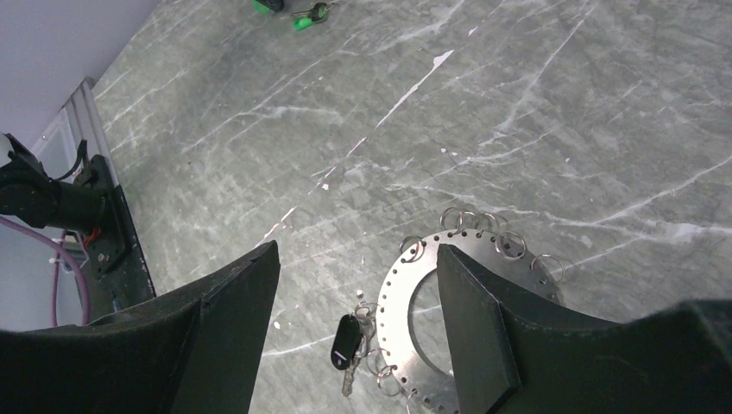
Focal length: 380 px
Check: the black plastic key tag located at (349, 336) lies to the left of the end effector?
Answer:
yes
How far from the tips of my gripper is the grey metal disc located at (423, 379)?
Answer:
7.3 in
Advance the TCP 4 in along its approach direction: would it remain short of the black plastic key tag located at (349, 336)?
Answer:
no
